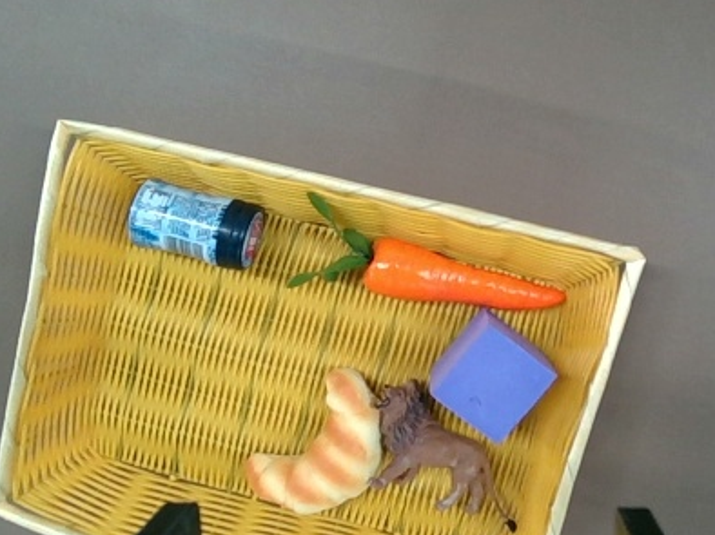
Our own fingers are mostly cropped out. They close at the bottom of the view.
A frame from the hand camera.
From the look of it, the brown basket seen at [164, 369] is 52cm from the camera.
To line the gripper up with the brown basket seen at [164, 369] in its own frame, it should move 21cm left and 6cm down.
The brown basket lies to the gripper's left.
